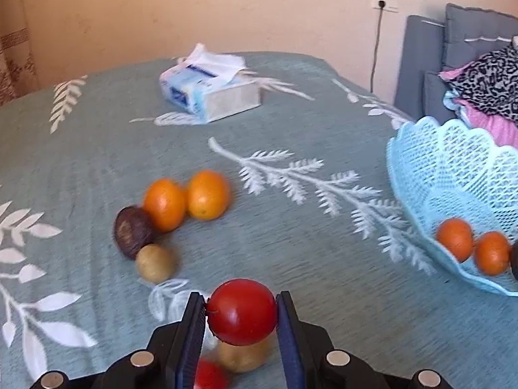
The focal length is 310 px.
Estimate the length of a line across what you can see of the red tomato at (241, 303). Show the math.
True size ~ 2.6 cm
Edge pixels: (241, 279), (241, 345)
Size in the image = 345 - 279 = 66 px
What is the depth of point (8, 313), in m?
0.183
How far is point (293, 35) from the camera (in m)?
1.092
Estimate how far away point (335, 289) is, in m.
0.208
